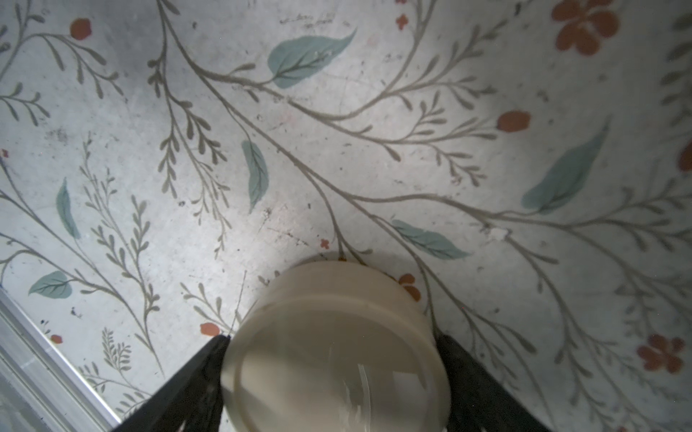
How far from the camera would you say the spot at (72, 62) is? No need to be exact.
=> 104 mm
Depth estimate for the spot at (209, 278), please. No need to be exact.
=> 112 mm
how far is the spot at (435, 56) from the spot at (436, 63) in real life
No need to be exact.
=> 2 mm
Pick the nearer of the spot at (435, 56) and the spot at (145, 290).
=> the spot at (435, 56)
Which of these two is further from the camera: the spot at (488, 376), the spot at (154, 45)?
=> the spot at (154, 45)
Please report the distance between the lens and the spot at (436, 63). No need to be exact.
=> 78 mm
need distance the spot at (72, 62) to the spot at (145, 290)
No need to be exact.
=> 100 mm
